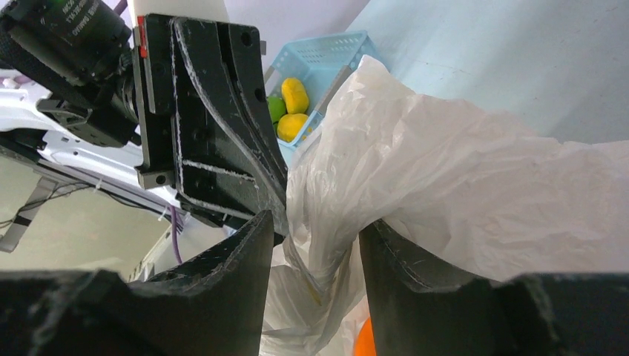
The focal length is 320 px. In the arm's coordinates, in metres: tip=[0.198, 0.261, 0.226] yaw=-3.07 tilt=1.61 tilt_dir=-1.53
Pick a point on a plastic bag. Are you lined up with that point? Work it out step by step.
Plastic bag: pixel (507, 199)
Going straight down, the gripper lands at: (315, 215)
Offset right in the image: about 0.071 m
Offset up in the image: about 0.000 m
Image right, in the arm's axes = (cos(yaw), sin(yaw)) = (cos(-3.07), sin(-3.07)) = (-0.997, -0.072)
Image up, in the arm's axes = (-sin(yaw), cos(yaw)) = (0.072, -0.997)
Move = offset right * image right + offset up * image up = 0.071 * (-0.997, -0.072) + 0.000 * (0.072, -0.997) = (-0.071, -0.005) m
Target = tip + move = (0.198, 0.261) + (-0.071, -0.005) = (0.127, 0.256) m
Length of the move = sqrt((-0.071)^2 + (-0.005)^2) = 0.071 m
Lined up (within 0.02 m)? 0.071 >= 0.02, so no
